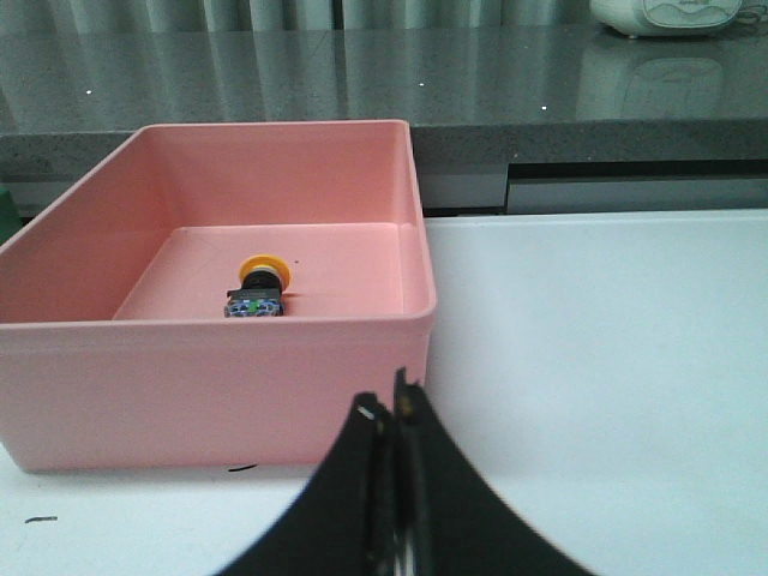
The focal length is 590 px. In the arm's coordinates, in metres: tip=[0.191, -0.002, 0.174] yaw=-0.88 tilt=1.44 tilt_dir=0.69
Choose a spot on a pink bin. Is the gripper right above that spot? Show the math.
Pink bin: pixel (126, 369)
Where the gripper would land: below the image
Offset right in the image ≈ -0.127 m
Offset up in the image ≈ 0.136 m
Image right, in the arm's axes = (cos(yaw), sin(yaw)) = (cos(-0.88), sin(-0.88)) = (0.637, -0.771)
Image up, in the arm's axes = (-sin(yaw), cos(yaw)) = (0.771, 0.637)
Move = offset right × image right + offset up × image up = -0.127 × (0.637, -0.771) + 0.136 × (0.771, 0.637) = (0.024, 0.185) m
New position = tip + move = (0.191, -0.002) + (0.024, 0.185) = (0.215, 0.183) m
Distance to move = √(0.024² + 0.185²) = 0.187 m
Lined up (within 0.02 m)? 0.187 ≥ 0.02, so no
